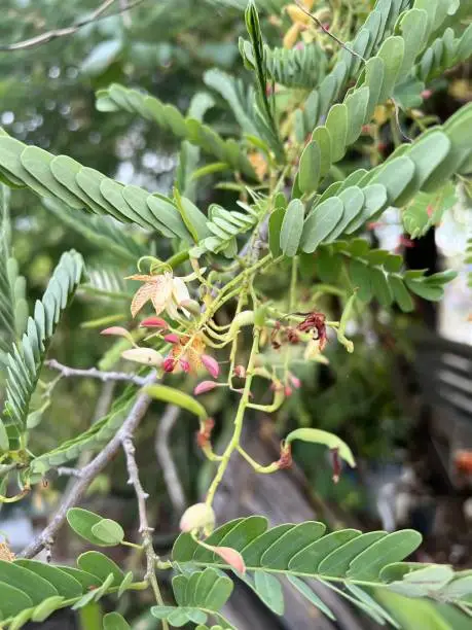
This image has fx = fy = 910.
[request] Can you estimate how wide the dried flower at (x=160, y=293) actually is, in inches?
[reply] 0.8 inches
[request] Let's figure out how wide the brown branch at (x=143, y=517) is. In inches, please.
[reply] 0.1 inches
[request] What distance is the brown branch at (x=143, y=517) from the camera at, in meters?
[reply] 0.367 meters
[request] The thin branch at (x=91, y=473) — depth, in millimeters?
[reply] 387 millimeters
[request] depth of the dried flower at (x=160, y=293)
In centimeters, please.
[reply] 34.9 centimeters
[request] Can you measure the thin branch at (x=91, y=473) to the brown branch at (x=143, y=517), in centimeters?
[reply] 3.5 centimeters
